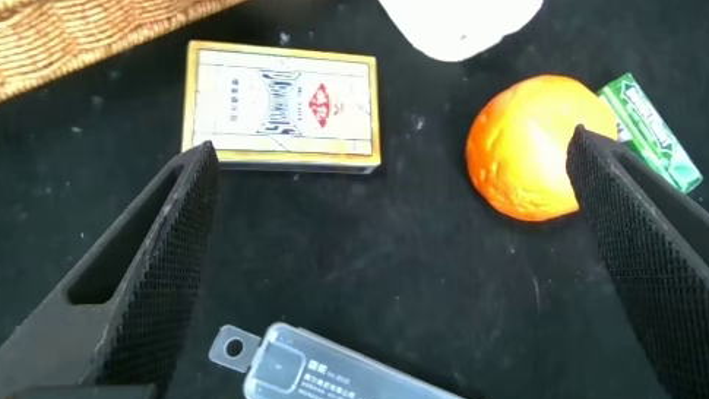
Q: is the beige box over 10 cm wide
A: no
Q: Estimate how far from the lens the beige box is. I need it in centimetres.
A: 23.5
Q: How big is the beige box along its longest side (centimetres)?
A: 9.5
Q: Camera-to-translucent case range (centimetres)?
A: 21.3
